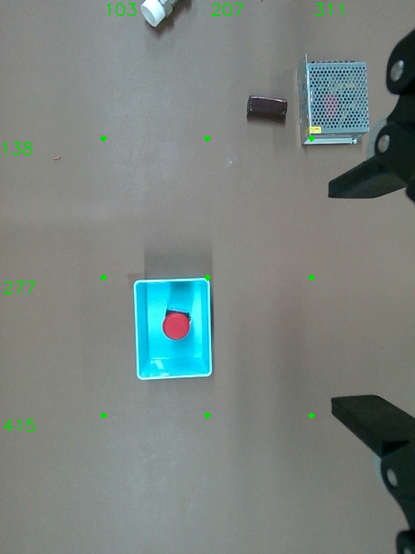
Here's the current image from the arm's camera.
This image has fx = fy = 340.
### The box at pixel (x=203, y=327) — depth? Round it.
Roughly 55 cm.

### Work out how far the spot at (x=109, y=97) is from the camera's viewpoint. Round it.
That's 53 cm.

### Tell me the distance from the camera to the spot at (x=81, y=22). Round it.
Depth: 53 cm.

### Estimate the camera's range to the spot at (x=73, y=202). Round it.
Around 54 cm.

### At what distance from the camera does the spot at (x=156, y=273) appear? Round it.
I'd say 55 cm.

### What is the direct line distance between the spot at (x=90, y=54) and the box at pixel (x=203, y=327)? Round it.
Estimated: 47 cm.

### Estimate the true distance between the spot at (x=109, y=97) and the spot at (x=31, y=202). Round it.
They're about 21 cm apart.

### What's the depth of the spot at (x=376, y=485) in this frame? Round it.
I'd say 59 cm.

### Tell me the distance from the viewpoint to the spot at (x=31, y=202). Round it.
53 cm from the camera.

